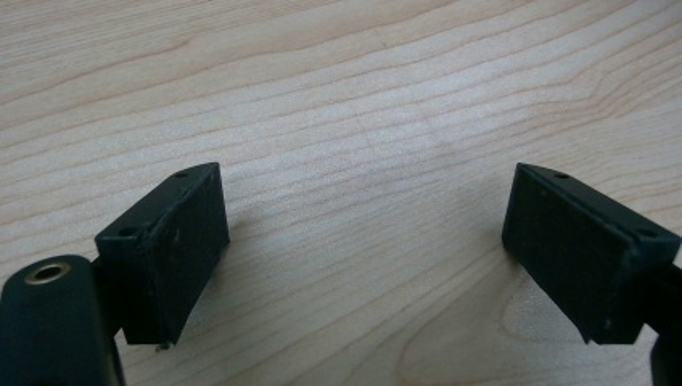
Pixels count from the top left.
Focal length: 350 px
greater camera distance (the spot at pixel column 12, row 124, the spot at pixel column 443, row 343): spot at pixel column 12, row 124
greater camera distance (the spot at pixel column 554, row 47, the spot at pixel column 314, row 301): spot at pixel column 554, row 47
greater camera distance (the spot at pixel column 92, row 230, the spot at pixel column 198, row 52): spot at pixel column 198, row 52
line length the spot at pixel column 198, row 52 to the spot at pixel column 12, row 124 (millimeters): 65
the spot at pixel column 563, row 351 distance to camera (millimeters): 90
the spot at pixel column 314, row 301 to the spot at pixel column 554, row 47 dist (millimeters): 128
